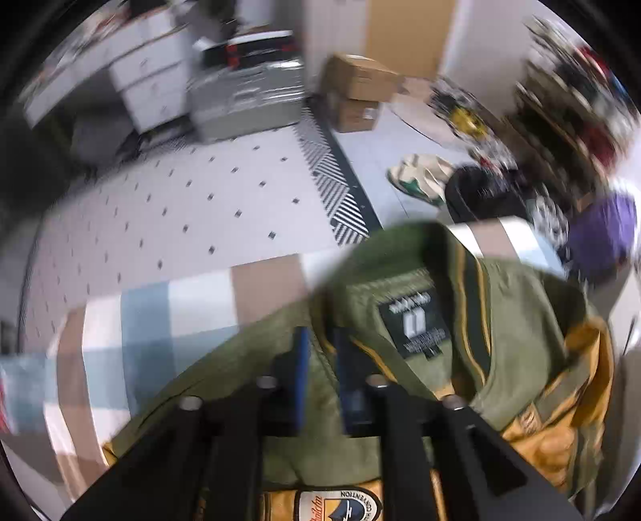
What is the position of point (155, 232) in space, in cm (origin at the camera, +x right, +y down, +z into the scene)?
(-59.0, -13.9, 73.3)

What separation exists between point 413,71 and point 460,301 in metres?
1.75

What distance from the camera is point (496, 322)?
0.490 ft

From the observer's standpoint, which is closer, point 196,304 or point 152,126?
point 196,304

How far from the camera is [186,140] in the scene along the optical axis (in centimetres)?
92.6

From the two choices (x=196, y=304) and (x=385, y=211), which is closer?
(x=196, y=304)

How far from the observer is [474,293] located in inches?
6.16

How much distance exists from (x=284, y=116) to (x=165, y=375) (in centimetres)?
96.7

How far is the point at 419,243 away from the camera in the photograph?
6.83 inches

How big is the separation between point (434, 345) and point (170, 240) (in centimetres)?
83.2

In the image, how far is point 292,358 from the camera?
90 mm

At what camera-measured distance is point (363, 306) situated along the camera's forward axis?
0.16 meters

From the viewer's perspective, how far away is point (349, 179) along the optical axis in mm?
805

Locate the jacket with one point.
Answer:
(521, 332)

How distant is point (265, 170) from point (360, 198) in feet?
1.16

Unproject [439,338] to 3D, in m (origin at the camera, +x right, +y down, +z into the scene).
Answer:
(0.082, 0.046, 0.150)

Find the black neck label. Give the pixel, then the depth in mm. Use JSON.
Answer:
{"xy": [418, 327], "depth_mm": 156}

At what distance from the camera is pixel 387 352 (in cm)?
14.2

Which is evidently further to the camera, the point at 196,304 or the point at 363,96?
the point at 363,96
